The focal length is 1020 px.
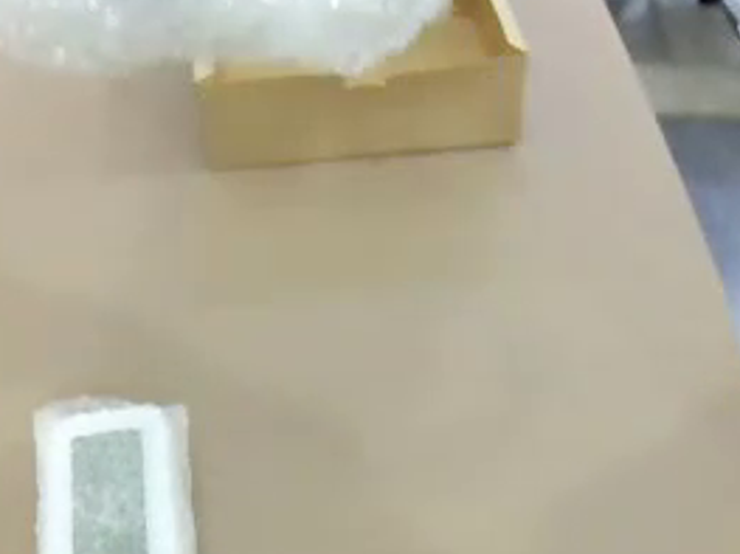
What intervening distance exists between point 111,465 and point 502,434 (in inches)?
9.32

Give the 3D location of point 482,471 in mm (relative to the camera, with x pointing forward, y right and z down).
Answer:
(604, 68, 115)

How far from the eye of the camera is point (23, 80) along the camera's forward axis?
0.868 meters

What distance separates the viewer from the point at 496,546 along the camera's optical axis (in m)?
0.569

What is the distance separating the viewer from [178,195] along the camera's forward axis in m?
0.765

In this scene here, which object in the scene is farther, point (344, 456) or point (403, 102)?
point (403, 102)

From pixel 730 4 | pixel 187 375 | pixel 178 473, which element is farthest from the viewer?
pixel 730 4

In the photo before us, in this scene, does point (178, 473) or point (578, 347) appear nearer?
point (178, 473)

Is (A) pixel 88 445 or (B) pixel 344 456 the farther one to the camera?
(B) pixel 344 456

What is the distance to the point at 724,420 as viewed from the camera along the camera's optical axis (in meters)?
0.630

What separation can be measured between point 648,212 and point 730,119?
172.1 centimetres

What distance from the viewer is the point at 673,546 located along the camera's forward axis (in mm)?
569

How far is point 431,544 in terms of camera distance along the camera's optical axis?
571mm

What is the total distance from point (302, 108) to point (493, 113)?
14.8cm

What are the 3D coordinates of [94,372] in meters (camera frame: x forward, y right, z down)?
(0.654, -0.180, 0.060)

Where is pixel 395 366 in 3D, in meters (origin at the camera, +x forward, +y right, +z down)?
(0.657, 0.016, 0.057)

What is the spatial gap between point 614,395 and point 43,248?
416mm

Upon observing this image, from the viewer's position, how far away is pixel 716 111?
2.307 m

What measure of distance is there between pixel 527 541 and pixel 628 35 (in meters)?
2.113

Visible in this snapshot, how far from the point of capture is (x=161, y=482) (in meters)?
0.535

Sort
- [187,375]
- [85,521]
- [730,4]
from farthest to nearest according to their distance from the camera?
1. [730,4]
2. [187,375]
3. [85,521]

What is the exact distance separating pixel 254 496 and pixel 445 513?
113 mm

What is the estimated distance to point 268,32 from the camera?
24.6 cm
